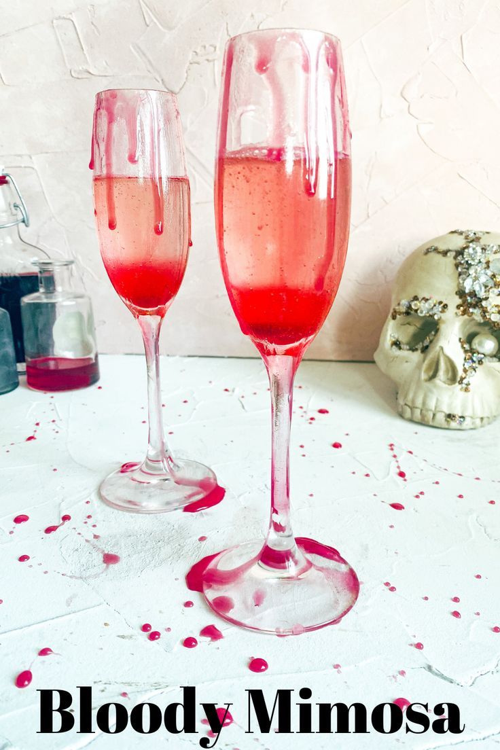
Compute the real length of the pink liquid in glass at pixel 281,243. Use centimeters.
About 7.0 cm
Before I do anything, I need to know how wide the pink liquid in glass at pixel 281,243 is. Use centimeters.
About 4.4 cm
How far is the glass stem at pixel 280,470 from the pink liquid in glass at pixel 281,243 in centimeters?
About 9.4 cm
I need to know which is larger in reality, the short champagne flute at pixel 282,290 or the glass stem at pixel 280,470.
The short champagne flute
If I'm looking through this camera, how far away is the short champagne flute at pixel 282,290 in centimeters?
About 33.7 cm
